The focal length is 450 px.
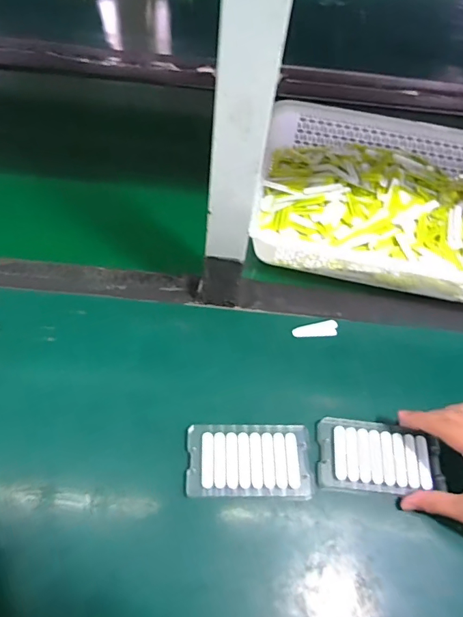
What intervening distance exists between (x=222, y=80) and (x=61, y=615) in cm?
44.3

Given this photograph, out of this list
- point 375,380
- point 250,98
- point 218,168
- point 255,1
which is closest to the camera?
point 255,1

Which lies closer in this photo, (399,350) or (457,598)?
(457,598)

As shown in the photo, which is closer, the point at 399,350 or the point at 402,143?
the point at 399,350

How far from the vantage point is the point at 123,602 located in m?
0.39

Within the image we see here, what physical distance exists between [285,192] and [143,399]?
33.2 cm

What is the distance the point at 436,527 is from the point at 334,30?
39.61 inches

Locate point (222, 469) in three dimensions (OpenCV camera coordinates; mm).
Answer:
(-9, 156, 436)

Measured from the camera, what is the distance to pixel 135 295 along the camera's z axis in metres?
0.54

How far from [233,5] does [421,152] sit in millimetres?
481

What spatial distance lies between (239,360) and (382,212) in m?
0.27

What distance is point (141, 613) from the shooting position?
1.280ft

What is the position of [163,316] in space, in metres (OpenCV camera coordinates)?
(-0.080, 0.010, 0.524)

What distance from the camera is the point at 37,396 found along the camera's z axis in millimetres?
469

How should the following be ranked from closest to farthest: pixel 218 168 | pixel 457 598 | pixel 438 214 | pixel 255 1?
pixel 255 1 → pixel 218 168 → pixel 457 598 → pixel 438 214

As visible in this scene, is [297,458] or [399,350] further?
[399,350]

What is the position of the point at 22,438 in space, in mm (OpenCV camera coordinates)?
(-211, 131, 447)

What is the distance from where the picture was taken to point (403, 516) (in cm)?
43.8

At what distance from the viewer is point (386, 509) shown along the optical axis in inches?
17.31

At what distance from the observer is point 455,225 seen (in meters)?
0.61

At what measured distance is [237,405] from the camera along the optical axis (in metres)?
0.49

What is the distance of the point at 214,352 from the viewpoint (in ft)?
1.68

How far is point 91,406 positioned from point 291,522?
0.23 meters
